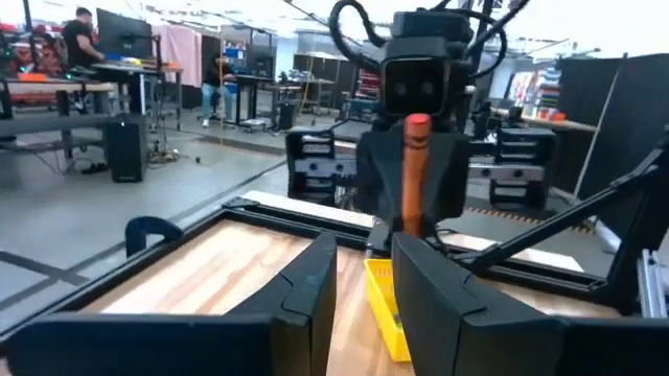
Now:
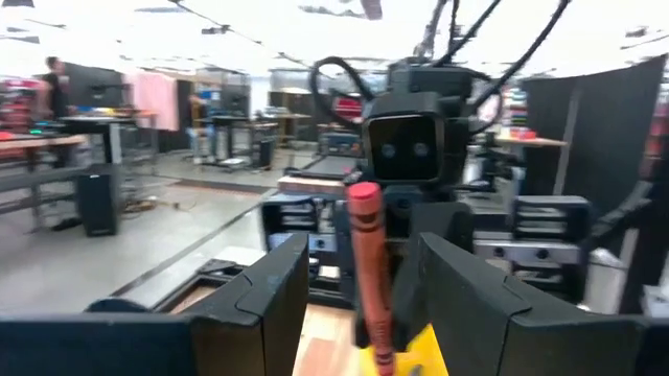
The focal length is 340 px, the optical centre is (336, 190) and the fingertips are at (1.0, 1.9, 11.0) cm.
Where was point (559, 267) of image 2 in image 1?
[527, 184]
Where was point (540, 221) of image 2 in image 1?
[518, 149]
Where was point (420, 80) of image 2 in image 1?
[430, 26]
